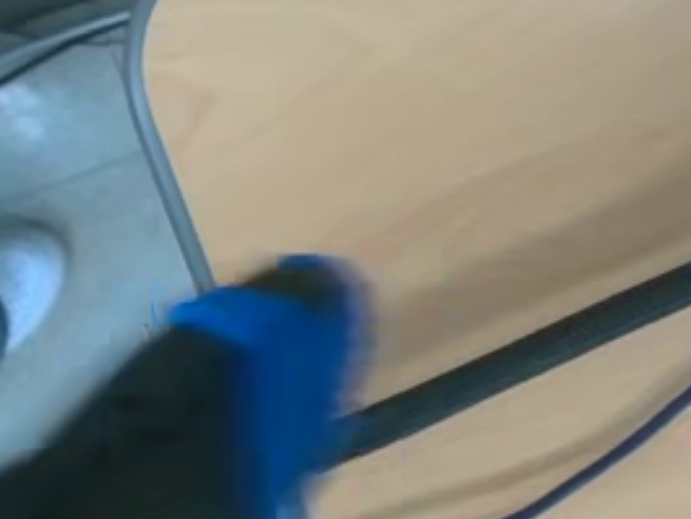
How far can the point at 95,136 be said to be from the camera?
3.601 ft

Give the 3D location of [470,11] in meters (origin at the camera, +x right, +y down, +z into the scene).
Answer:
(0.044, -0.086, 0.352)

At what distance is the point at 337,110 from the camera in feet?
1.19

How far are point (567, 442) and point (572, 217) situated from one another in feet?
0.28

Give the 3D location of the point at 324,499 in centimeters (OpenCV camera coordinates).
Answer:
(-0.7, 9.1, 39.0)

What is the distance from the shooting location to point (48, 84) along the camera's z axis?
1089 mm

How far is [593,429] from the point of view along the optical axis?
0.38 m

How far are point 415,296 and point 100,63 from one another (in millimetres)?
790

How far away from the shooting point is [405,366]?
14.90 inches

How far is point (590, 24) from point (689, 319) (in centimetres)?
11.4

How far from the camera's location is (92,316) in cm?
113.1

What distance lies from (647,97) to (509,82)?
50mm

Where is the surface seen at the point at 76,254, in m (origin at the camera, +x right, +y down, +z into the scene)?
(-0.281, -0.005, 1.121)

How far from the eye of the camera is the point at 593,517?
1.271 ft

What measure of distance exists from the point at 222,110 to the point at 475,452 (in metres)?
0.15

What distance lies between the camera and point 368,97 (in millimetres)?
360

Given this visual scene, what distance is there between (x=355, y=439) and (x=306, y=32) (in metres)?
0.14

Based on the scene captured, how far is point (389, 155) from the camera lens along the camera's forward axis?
0.36m
